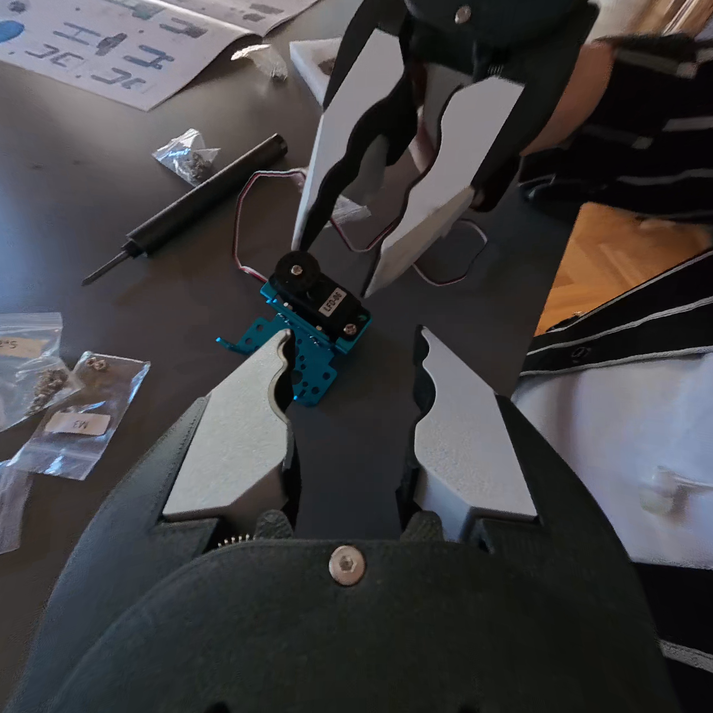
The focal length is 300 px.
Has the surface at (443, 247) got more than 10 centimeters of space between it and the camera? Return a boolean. True
